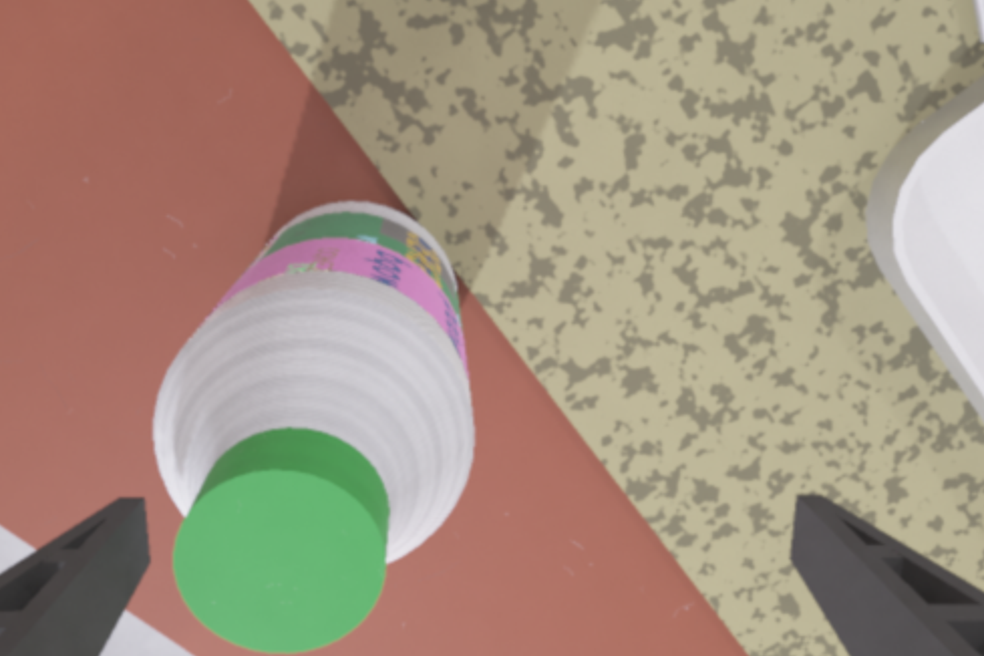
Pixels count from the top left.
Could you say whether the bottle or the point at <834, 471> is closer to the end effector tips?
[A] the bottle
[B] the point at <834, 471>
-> A
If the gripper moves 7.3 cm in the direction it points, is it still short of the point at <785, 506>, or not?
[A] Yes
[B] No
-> A
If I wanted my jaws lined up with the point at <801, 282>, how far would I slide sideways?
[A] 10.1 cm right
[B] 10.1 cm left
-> A
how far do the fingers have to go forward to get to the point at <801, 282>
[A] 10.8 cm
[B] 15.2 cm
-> A
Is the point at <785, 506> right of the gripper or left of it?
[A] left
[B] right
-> B
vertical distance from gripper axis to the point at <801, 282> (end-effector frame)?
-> 1.4 cm up
